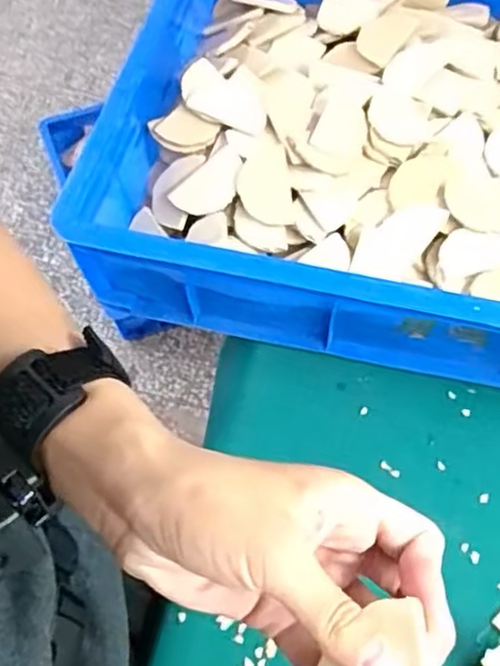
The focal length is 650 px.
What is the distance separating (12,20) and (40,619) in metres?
2.05

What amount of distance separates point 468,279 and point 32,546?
366mm

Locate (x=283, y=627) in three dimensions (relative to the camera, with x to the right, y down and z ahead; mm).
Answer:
(14, 112, 241)

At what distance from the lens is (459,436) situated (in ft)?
1.74

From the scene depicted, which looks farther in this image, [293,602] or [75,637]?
[75,637]

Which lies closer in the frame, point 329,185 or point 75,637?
point 75,637

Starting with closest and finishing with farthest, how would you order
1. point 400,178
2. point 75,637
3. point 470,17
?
1. point 75,637
2. point 400,178
3. point 470,17

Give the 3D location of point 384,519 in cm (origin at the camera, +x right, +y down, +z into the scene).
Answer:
(5.1, 7.0, 23.7)

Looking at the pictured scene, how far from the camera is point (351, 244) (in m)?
0.55

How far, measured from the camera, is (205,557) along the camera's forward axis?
0.702 feet

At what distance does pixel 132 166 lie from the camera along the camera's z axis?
1.954 ft

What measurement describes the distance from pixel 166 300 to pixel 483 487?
311 mm

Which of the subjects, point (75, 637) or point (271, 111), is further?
point (271, 111)

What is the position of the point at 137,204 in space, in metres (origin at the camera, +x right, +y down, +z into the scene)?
(-0.098, -0.115, 0.593)

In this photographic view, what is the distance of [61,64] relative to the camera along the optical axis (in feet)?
6.12

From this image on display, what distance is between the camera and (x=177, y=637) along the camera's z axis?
458 millimetres

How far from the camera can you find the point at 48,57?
188.9 centimetres

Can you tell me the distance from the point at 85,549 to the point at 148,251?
0.21 m

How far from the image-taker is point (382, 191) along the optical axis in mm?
549

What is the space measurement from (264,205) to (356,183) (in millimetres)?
80

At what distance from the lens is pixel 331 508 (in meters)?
0.23

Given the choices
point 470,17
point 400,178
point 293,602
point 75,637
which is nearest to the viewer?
point 293,602

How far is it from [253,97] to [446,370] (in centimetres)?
29.5
